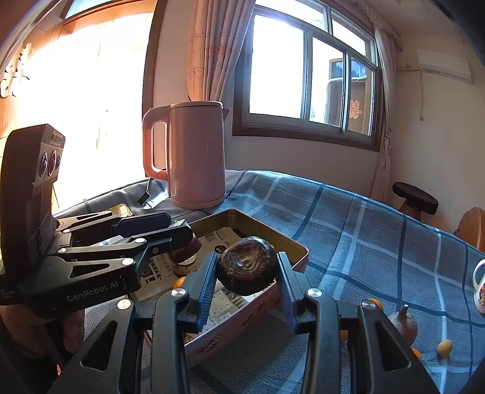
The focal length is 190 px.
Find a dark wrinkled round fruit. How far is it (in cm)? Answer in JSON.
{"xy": [247, 267], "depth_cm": 10.3}
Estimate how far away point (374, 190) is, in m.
1.895
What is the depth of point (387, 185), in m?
1.777
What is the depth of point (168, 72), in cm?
76.9
